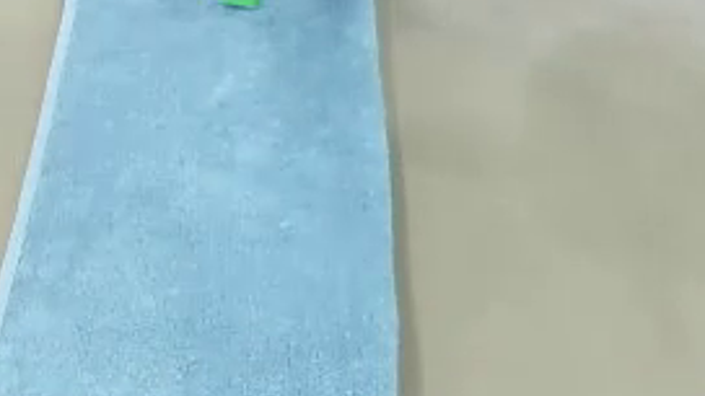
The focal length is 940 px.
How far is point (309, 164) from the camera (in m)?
0.463
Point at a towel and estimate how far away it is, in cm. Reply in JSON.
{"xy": [190, 322], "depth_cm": 40.6}
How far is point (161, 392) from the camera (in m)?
0.386
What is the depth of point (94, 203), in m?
0.443
